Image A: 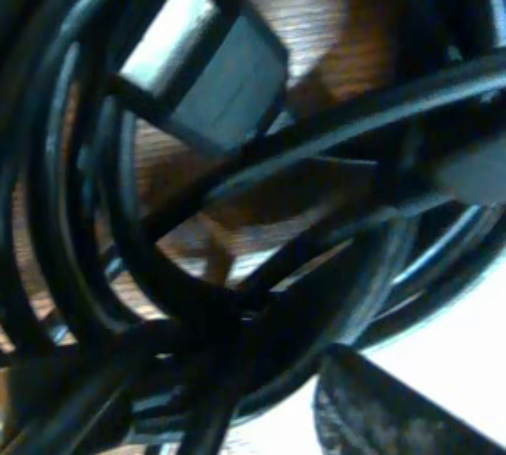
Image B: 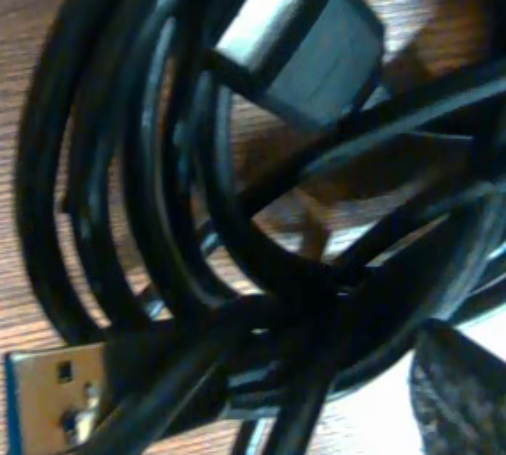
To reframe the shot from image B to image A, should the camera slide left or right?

right

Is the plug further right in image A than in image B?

no

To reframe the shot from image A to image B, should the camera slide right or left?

left

